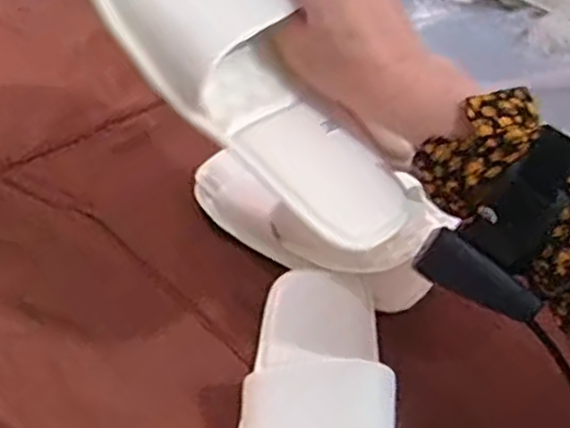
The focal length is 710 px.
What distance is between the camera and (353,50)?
1.187ft

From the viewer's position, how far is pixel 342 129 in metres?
0.390

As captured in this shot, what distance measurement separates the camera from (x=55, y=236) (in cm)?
63.3

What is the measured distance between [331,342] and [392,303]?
5.5 cm

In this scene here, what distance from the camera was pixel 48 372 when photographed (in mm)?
514

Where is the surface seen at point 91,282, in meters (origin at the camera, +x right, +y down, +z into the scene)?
(-0.152, 0.055, 0.587)

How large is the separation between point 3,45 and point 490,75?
0.672 meters

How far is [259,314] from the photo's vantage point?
0.536m

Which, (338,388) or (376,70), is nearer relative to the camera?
(376,70)

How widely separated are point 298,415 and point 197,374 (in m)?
0.111

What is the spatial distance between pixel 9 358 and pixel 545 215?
0.383 m

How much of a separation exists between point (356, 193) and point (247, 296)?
8.37 inches

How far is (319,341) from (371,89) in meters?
0.203

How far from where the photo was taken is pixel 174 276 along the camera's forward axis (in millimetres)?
585

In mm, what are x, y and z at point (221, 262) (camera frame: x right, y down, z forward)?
(-50, 40, 590)

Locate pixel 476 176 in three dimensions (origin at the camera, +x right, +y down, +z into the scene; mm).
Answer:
(100, -19, 358)

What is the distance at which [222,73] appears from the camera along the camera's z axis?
37.8cm

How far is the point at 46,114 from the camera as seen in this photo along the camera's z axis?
30.78 inches

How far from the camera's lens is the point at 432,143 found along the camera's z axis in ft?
1.176
